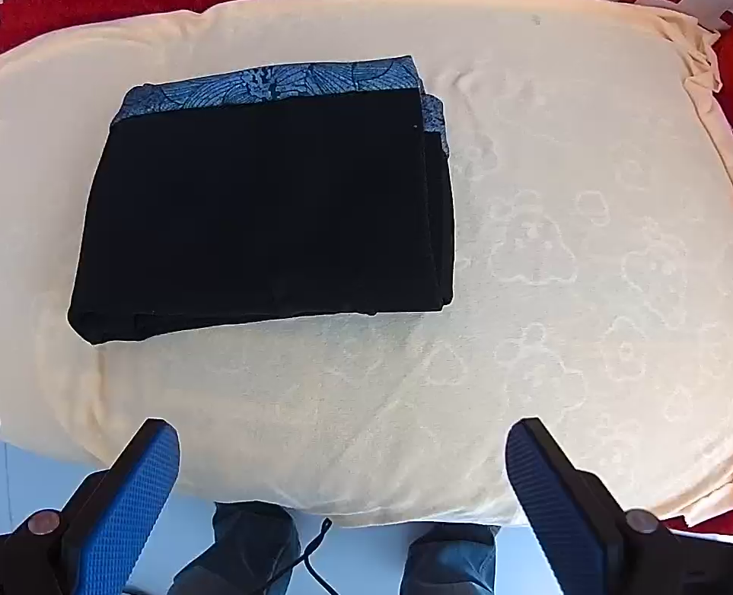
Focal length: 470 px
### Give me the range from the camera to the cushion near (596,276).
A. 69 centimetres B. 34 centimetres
B. 34 centimetres

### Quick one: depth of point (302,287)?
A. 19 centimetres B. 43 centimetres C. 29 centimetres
C. 29 centimetres

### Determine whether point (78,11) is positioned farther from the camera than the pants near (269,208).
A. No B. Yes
B. Yes

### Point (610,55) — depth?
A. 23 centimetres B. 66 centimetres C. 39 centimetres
C. 39 centimetres

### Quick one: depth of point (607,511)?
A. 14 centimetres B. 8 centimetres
B. 8 centimetres

